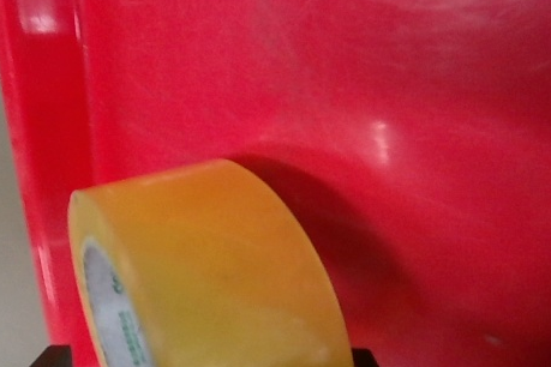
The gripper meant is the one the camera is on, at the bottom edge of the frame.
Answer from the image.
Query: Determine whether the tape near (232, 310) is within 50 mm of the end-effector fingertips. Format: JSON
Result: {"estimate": false}
